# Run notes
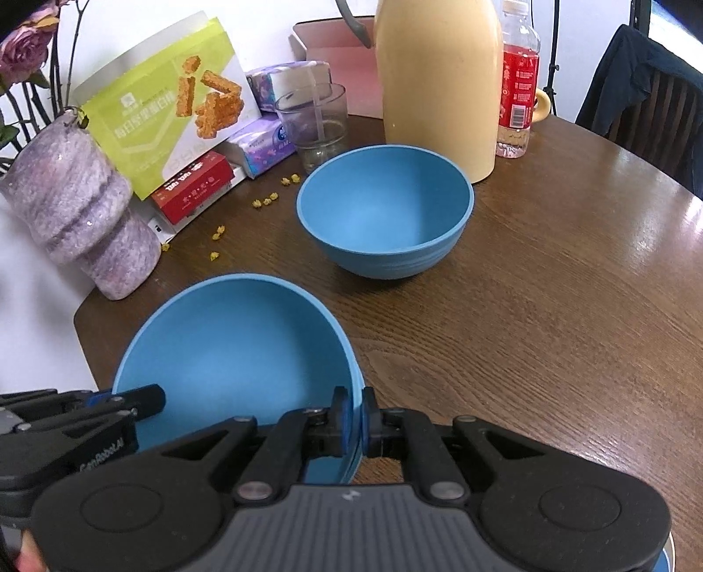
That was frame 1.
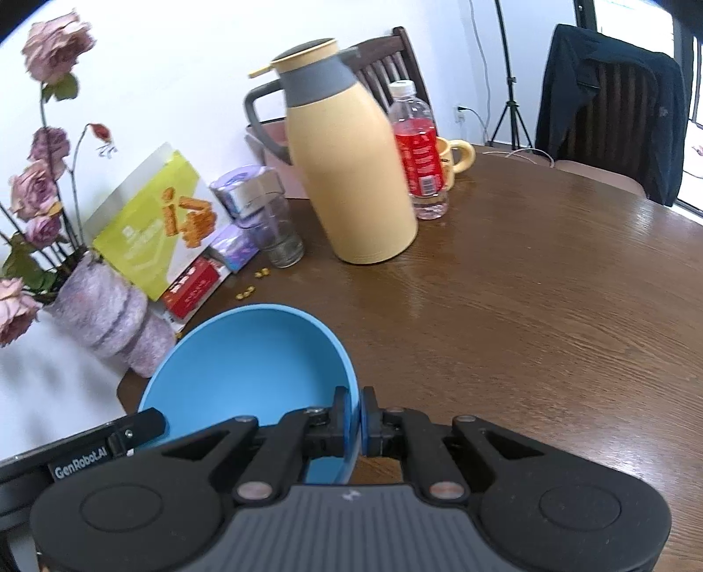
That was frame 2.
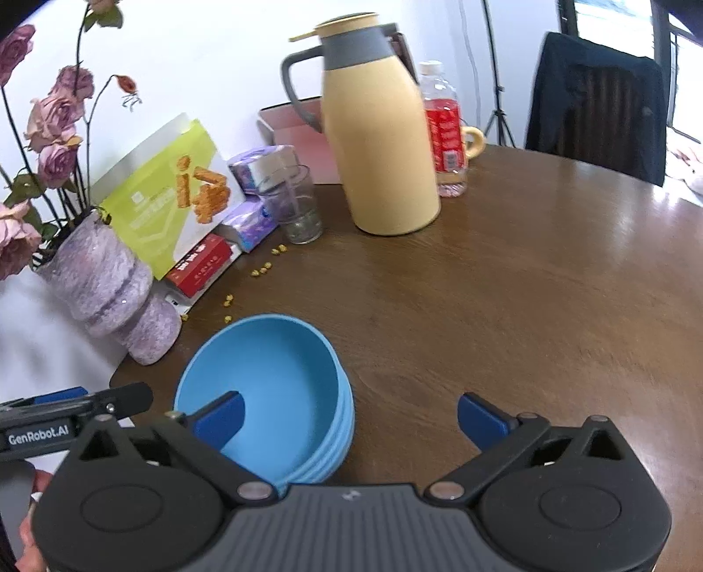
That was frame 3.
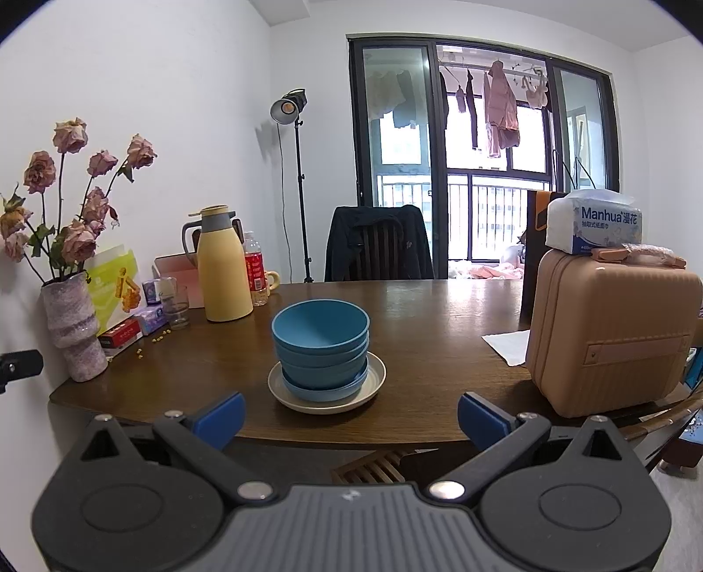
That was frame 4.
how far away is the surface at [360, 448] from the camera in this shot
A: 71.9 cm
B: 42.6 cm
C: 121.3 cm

B

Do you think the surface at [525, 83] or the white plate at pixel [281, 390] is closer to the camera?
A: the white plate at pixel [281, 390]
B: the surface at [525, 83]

A

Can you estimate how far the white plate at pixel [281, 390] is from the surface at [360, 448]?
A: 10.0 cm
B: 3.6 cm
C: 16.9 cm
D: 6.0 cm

C

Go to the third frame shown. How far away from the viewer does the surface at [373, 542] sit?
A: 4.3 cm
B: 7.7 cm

A

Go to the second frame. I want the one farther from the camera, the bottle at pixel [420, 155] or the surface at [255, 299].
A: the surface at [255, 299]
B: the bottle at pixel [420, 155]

A

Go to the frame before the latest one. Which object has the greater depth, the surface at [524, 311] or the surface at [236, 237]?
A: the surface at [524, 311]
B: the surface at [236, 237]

B

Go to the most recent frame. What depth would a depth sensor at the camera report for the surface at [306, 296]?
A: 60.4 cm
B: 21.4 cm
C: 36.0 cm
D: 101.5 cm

D

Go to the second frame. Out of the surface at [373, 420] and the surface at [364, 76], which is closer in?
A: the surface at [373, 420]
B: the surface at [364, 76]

A

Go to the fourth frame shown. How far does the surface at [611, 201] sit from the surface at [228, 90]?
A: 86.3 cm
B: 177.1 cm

B

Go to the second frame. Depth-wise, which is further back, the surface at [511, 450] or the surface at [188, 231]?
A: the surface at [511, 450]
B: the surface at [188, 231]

B

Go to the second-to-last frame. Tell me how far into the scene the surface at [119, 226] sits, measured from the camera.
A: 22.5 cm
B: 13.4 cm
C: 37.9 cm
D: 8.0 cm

C

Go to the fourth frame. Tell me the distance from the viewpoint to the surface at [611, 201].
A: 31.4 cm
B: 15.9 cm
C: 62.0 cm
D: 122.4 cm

A

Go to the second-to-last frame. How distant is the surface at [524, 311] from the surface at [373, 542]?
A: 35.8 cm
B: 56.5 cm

A

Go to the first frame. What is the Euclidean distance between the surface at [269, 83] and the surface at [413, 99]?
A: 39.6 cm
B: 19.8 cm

B

